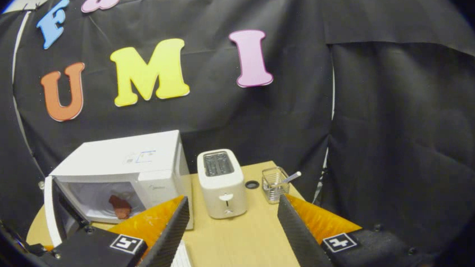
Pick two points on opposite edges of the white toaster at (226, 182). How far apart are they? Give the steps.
True span ≈ 11.7 cm
Opposite edges: (200, 187), (244, 180)
Apparent span = sqrt((244 - 200)^2 + (187 - 180)^2) = 45 px
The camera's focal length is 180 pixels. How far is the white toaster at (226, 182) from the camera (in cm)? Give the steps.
Depth = focal length * true span / apparent span = 180 * 11.7 / 45 = 46.8 cm
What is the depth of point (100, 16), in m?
0.54
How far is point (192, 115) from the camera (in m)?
0.80
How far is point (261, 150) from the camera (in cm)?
90.1
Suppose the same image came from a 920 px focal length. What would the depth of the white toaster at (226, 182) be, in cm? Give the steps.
Depth = focal length * true span / apparent span = 920 * 11.7 / 45 = 239.2 cm
